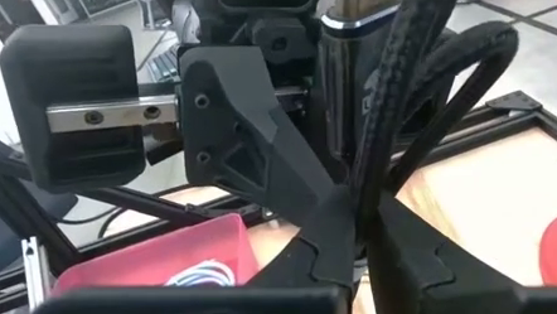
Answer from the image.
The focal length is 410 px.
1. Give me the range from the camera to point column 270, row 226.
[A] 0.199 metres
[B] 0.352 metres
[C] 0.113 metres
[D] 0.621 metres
D
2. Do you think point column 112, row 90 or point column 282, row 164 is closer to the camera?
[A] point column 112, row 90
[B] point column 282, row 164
B
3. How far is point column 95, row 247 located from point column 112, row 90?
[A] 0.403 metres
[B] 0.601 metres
B
